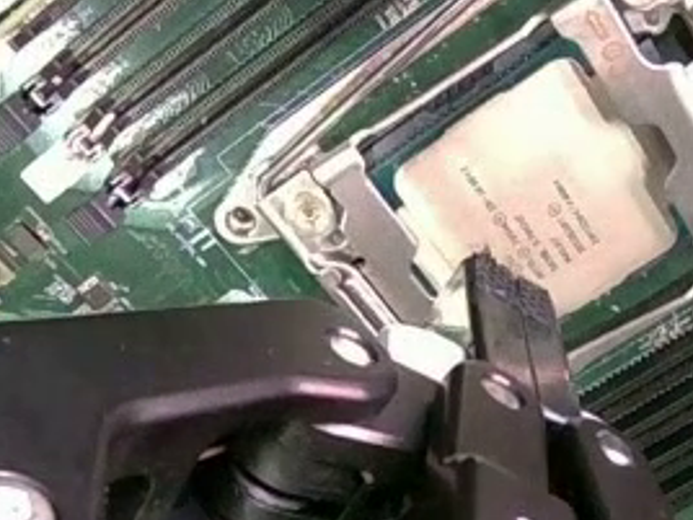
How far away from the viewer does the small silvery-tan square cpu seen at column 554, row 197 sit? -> That's 7.3 inches.
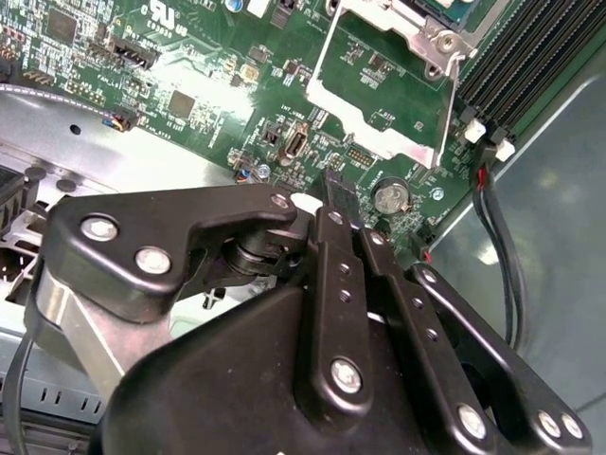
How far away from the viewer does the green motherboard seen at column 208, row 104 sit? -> That's 7.3 inches.
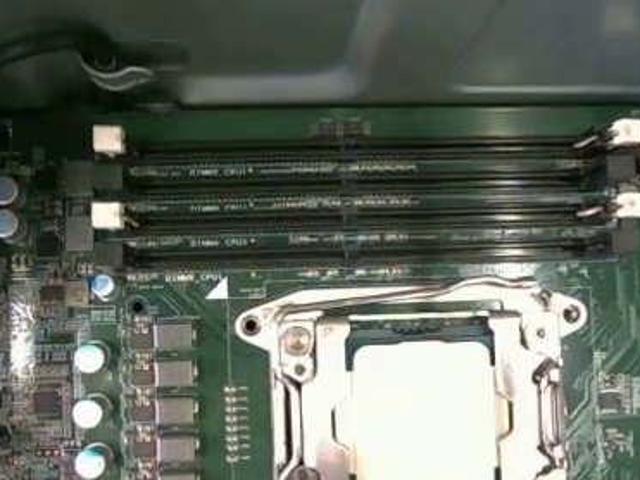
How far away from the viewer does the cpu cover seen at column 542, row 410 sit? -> That's 7.5 inches.
